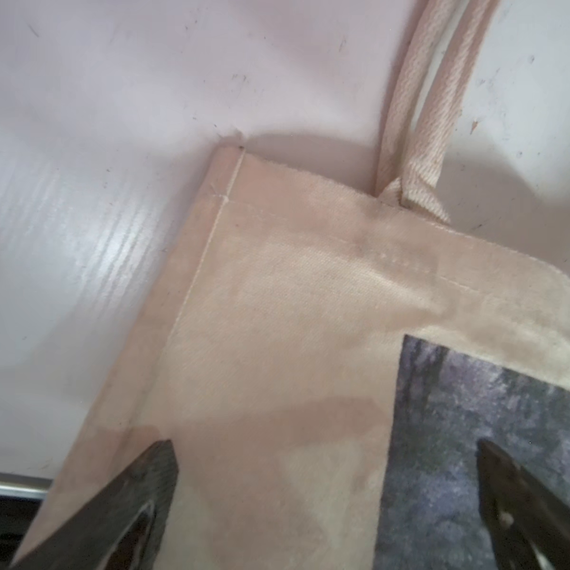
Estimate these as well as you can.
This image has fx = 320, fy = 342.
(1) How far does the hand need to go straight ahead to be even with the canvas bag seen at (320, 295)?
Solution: approximately 0.043 m
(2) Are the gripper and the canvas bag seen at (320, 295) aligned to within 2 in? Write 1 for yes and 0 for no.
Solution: 1
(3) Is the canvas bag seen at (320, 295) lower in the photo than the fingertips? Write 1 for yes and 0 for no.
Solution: 0
